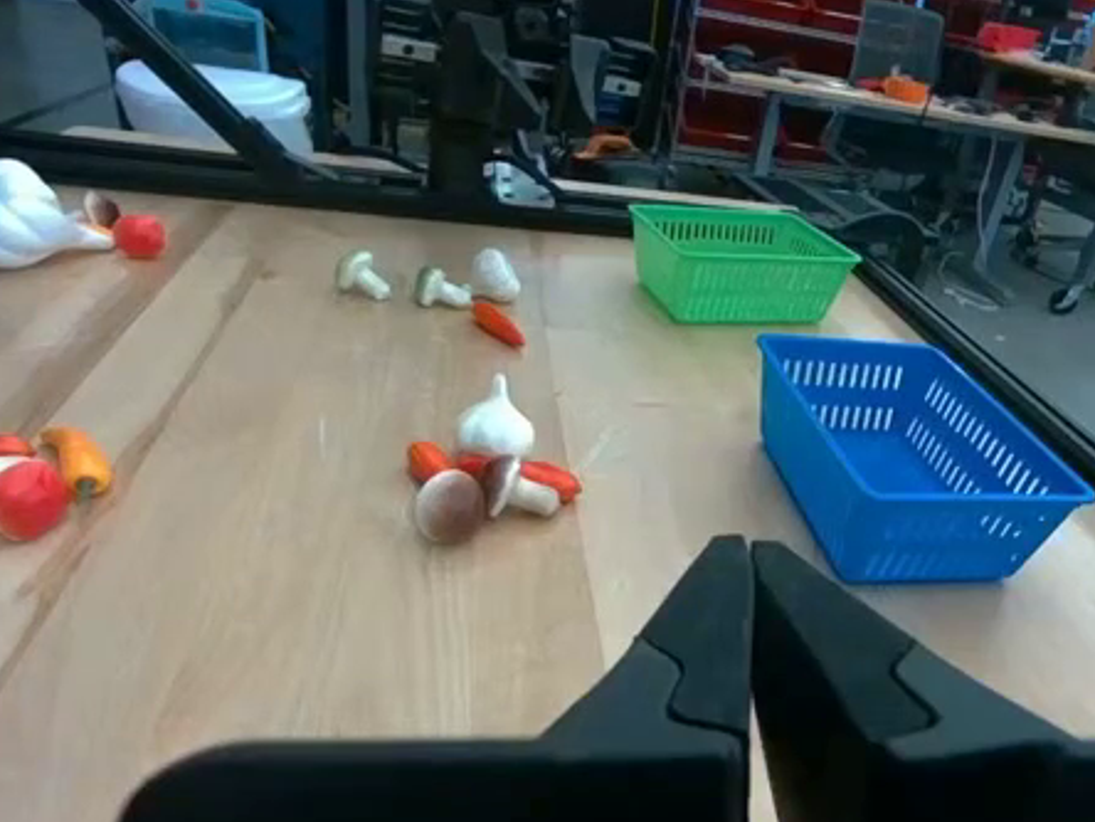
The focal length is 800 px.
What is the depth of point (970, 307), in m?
3.395
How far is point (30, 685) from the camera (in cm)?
24.6
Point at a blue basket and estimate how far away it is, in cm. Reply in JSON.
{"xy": [901, 517], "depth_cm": 32.2}
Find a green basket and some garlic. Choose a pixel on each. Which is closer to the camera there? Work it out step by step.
Green basket: pixel (736, 267), depth ≈ 55.6 cm
Garlic: pixel (496, 433), depth ≈ 37.7 cm
Compare the depths: 37.7 < 55.6
Closer to the camera: garlic
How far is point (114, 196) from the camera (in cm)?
61.7
